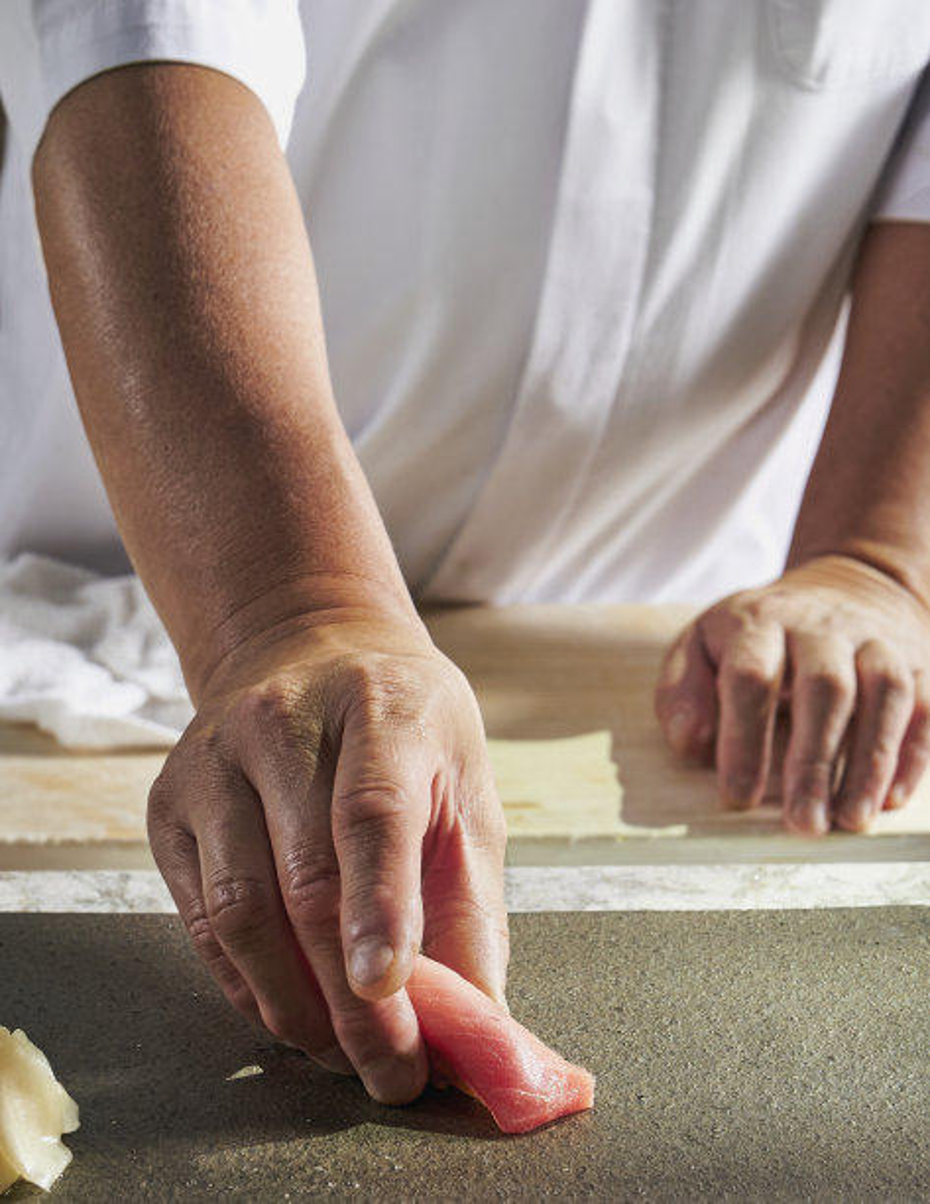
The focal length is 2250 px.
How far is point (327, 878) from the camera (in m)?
0.562
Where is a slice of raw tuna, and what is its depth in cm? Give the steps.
Position in the image: (494, 1053)
Opposite edges: (409, 980), (569, 1114)
Size in pixels = sqrt((569 - 409)**2 + (1114 - 980)**2) = 209 px
Actual size ~ 5.3 cm
Depth = focal length * actual size / size in pixels = 2250 * 5.3 / 209 = 57.1 cm
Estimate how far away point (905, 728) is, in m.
0.752
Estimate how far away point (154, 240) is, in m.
0.655
